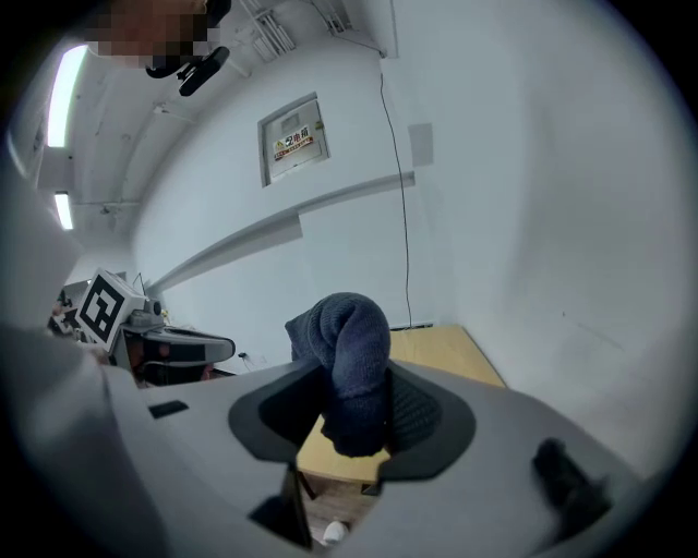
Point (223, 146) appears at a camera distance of 927 mm.
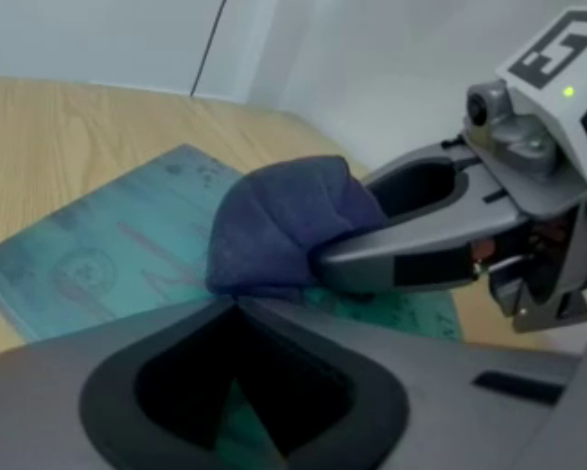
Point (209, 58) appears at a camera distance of 465 mm.
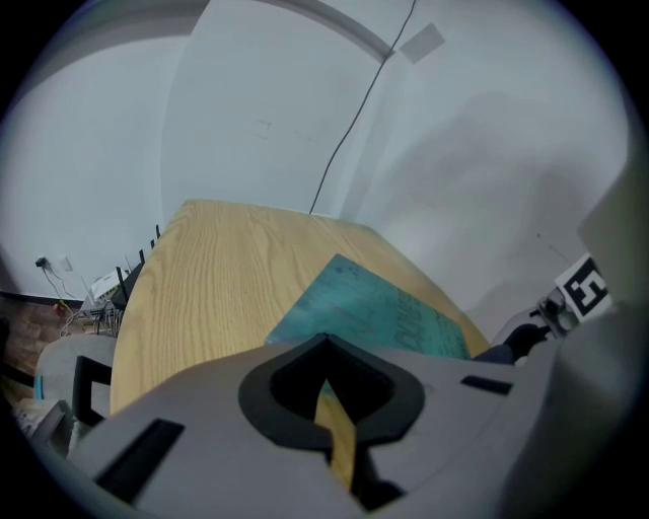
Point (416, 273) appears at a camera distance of 405 mm.
